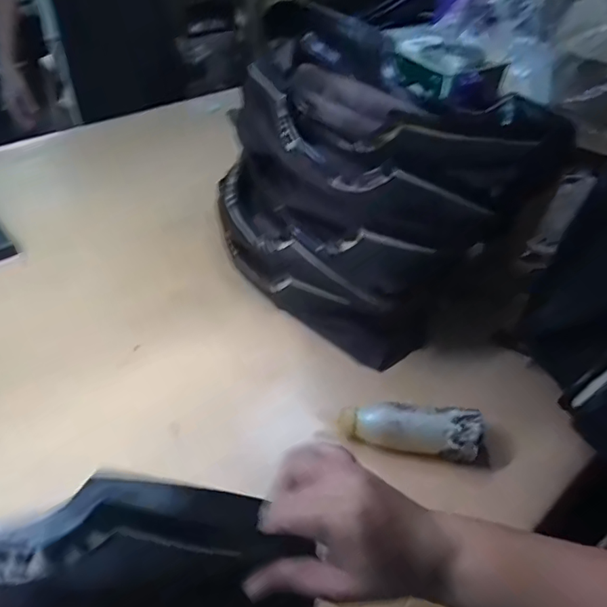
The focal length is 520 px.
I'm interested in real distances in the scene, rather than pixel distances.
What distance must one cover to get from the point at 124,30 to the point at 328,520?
130.4 centimetres

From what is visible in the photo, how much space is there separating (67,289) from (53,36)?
3.263 ft

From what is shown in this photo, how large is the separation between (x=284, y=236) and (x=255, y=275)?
0.351ft

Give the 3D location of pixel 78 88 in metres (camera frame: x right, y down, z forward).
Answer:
(-0.569, -0.545, 1.325)

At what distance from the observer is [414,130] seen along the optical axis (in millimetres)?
442

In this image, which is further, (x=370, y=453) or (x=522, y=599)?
(x=370, y=453)

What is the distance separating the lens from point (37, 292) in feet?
1.988

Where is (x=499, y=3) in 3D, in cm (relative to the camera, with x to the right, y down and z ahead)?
(26.7, -40.8, 71.2)

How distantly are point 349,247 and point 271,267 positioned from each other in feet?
0.444

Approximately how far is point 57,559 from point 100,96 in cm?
131.8

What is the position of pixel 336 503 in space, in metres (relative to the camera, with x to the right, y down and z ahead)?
(0.017, 0.105, 0.275)

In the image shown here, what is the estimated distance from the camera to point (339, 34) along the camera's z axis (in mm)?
585

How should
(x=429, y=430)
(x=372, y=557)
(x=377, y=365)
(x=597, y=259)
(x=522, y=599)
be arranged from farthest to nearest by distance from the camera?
(x=597, y=259) > (x=377, y=365) > (x=429, y=430) > (x=522, y=599) > (x=372, y=557)

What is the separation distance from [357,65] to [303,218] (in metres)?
0.188

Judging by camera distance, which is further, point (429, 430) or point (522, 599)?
point (429, 430)

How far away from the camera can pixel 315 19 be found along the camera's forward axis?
0.598 meters

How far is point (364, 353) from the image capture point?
0.569 metres

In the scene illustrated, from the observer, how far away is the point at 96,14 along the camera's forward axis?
48.04 inches

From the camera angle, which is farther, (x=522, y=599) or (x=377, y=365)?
(x=377, y=365)

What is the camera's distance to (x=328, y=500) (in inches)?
10.88

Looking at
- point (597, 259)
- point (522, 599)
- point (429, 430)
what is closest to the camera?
point (522, 599)

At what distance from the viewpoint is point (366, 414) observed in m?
0.495

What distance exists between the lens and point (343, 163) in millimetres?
491
